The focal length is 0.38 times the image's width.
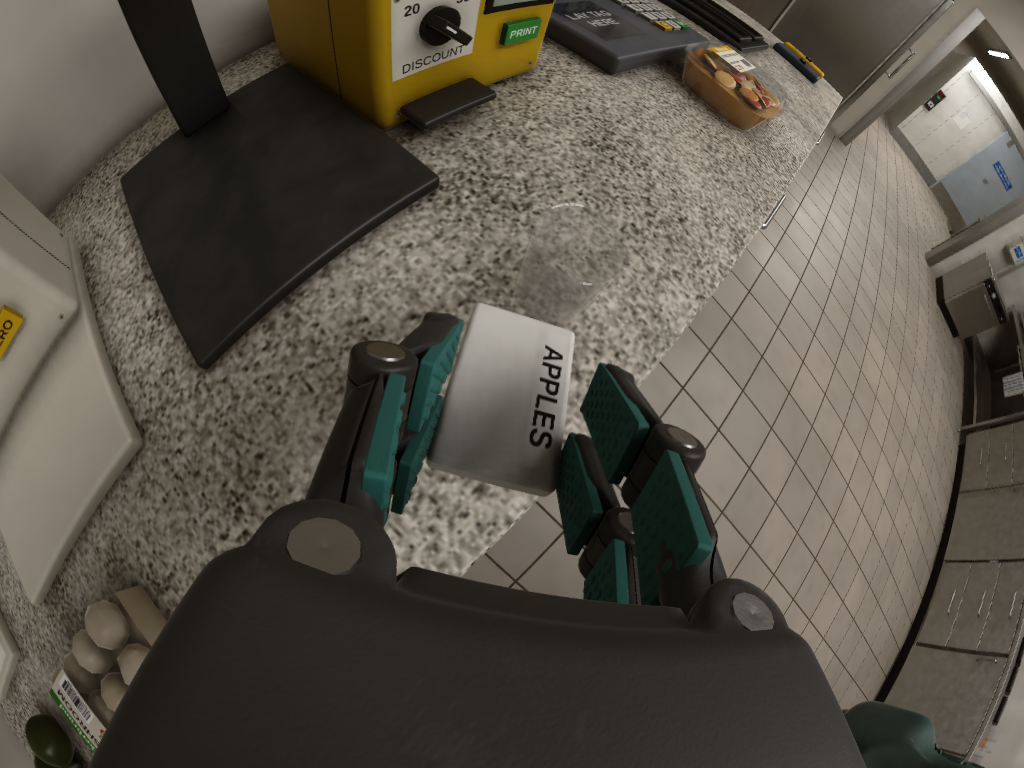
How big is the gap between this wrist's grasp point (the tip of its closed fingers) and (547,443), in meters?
0.026

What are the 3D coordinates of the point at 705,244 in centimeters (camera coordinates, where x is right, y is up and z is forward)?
(19.2, 13.9, 34.0)

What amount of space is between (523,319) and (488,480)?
76mm

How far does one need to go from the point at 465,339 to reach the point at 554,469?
66 mm

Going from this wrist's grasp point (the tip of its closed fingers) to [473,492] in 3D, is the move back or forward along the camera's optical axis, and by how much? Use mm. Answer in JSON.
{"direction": "forward", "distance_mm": 120}

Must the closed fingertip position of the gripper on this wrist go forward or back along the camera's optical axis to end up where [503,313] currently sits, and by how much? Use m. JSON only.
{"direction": "forward", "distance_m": 0.049}

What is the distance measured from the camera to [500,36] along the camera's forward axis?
0.275 metres

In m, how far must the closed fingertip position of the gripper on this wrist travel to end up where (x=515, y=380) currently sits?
0.035

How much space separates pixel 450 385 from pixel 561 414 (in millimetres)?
46

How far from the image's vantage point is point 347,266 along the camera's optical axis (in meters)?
0.268

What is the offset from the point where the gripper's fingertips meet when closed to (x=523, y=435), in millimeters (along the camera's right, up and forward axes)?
(5, -6, 20)

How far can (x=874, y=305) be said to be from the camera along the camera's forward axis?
1.646 metres

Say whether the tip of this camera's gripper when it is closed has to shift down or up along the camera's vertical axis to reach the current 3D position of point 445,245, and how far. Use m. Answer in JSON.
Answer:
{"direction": "up", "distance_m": 0.120}

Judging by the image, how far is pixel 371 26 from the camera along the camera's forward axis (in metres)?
0.189

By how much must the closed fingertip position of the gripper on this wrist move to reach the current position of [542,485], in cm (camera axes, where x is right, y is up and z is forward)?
(1.1, -2.4, 1.2)

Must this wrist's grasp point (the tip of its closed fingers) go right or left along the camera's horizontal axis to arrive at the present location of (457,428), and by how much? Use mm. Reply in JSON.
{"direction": "left", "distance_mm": 20}

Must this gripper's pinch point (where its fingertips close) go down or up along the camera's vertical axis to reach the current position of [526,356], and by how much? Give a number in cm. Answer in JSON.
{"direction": "up", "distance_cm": 2.5}

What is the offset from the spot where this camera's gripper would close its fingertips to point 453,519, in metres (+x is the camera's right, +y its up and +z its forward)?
(-0.038, -0.074, 0.113)

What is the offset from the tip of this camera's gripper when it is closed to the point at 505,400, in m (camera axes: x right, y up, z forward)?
(-0.002, 0.007, 0.026)

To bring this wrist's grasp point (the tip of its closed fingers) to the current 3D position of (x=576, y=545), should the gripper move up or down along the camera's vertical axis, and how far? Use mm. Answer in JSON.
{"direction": "down", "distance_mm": 36}
